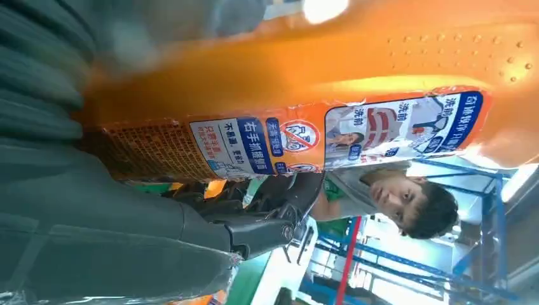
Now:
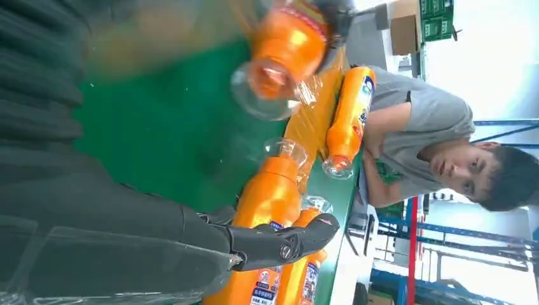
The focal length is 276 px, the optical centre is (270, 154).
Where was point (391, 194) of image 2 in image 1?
[332, 210]
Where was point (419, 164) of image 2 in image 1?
[361, 186]
